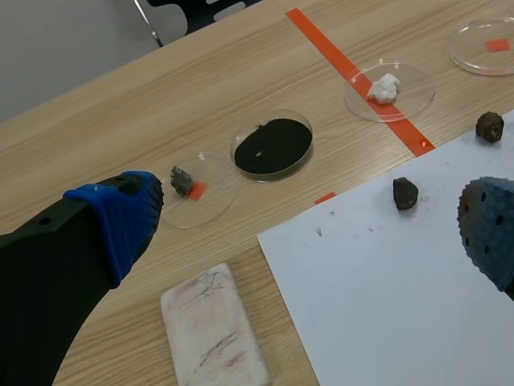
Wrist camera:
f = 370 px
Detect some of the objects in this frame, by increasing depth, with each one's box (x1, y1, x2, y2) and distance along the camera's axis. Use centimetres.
dark brown rock: [393, 178, 418, 210]; 30.1 cm
dark brown rock: [476, 112, 504, 143]; 31.7 cm
dark brown rock: [170, 166, 194, 197]; 37.5 cm
white crumpled tissue: [368, 73, 401, 103]; 38.0 cm
clear petri dish: [344, 62, 435, 122]; 38.5 cm
dish of black powder: [234, 118, 312, 175]; 38.9 cm
clear petri dish: [230, 110, 313, 182]; 38.9 cm
clear petri dish: [160, 152, 237, 228]; 39.0 cm

